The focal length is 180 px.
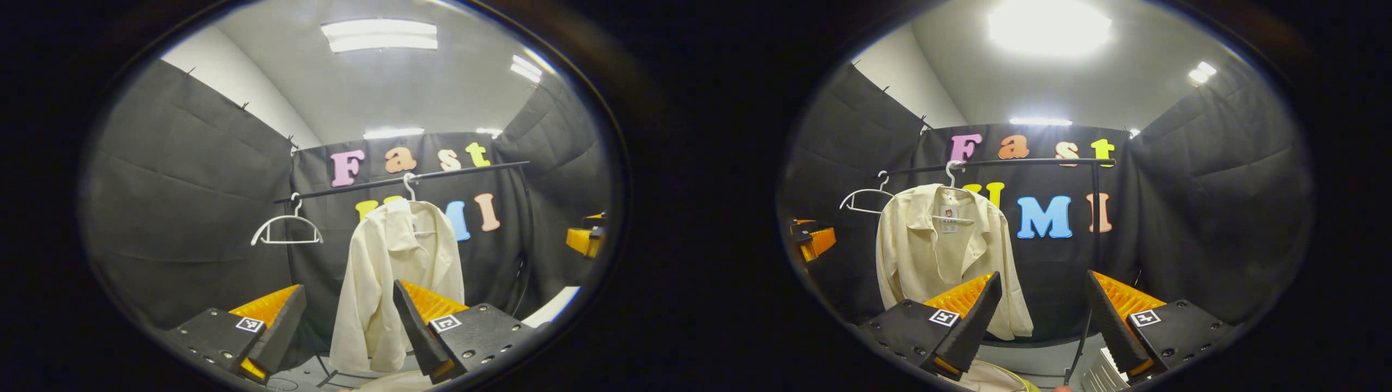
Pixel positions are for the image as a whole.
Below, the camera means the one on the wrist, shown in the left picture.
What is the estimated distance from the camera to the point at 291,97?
6.704ft

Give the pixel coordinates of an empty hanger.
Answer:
(286, 228)

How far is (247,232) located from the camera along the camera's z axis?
879 millimetres

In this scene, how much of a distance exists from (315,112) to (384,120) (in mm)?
1144

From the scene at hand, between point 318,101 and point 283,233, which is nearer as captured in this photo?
point 283,233

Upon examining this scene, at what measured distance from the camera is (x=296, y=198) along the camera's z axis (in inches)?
25.16

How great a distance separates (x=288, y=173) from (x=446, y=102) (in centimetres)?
262.2

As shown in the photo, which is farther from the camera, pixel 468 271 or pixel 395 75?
pixel 395 75

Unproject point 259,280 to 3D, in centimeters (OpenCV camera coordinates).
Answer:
(-52.8, 57.0, 83.5)

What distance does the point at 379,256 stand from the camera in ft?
1.242

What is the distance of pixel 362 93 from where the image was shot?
208.1 centimetres

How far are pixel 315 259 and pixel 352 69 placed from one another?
240.3cm

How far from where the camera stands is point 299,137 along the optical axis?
2.210 m

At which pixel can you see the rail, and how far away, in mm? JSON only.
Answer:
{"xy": [401, 179], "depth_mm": 527}

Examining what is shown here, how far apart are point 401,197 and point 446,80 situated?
2190 mm

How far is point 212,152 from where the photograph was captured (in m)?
0.735

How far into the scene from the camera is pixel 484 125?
226.6cm

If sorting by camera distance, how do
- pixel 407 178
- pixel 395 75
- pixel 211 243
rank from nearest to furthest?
pixel 407 178 < pixel 211 243 < pixel 395 75

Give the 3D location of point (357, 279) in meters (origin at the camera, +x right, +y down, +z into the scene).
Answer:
(0.023, 0.213, 0.357)
